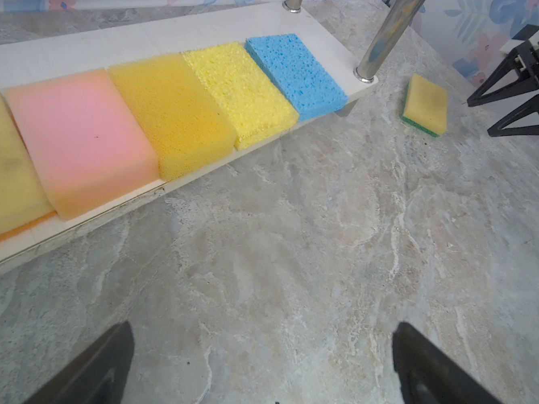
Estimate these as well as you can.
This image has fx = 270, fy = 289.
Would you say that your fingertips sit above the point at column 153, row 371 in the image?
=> Yes.
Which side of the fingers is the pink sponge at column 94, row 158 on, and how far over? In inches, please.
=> 4.5 in left.
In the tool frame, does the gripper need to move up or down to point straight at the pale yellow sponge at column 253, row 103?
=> Up.
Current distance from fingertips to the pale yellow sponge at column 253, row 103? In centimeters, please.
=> 22.0 cm.
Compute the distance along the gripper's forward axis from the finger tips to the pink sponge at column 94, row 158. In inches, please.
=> 4.6 in.
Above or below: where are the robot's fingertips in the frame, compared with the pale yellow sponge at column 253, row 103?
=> Below.
